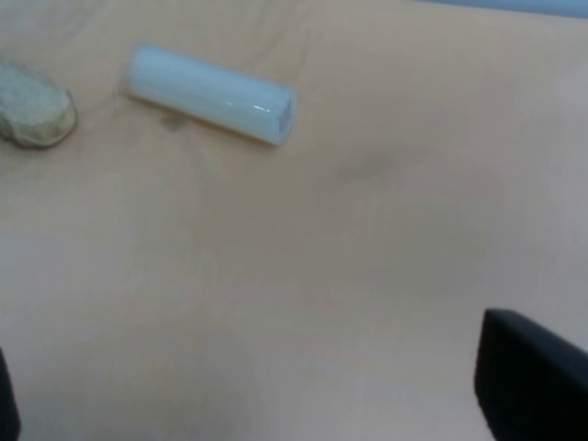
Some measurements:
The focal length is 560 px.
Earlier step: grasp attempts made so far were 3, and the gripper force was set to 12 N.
Q1. How far into the scene is the white cylinder at pixel (209,95), counting from the camera? Use a full sentence.
A1. The camera's distance to the white cylinder at pixel (209,95) comes out to 45.2 centimetres.

Q2. is pixel (219,253) closer than 100 centimetres to the camera
Write 1 for yes and 0 for no.
A2. 1

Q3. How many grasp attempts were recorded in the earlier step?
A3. The earlier step recorded 3 grasp attempts.

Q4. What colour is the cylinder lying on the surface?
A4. Pale blue.

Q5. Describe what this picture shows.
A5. A pale blue cylinder and a rounded greyish-green object lie on a tan surface, with a blue strip along the top edge and dark gripper fingers at the bottom corners.

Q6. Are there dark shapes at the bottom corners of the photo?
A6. Yes, on both sides.

Q7. depth of pixel (254,42)
Use a full sentence.
A7. In this image, the depth of pixel (254,42) is roughly 56.1 centimetres.

